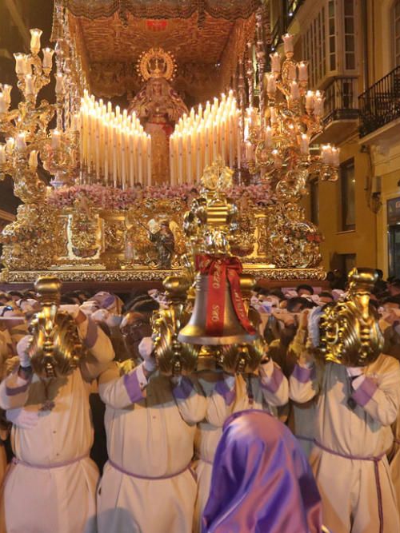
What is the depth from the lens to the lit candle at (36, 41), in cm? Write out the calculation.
Edges: (35, 28), (35, 54)
Real span parallel to the image plane ~ 30.5 cm
Span in pixels = 54 - 28 = 26 px
Focal length ~ 630 px
Distance = focal length * real span / span in pixels = 630 * 30.5 / 26 = 739.0 cm
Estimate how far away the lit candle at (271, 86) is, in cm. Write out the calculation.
Edges: (270, 73), (270, 97)
Real span parallel to the image plane ~ 29.7 cm
Span in pixels = 97 - 73 = 24 px
Distance = focal length * real span / span in pixels = 630 * 29.7 / 24 = 779.6 cm
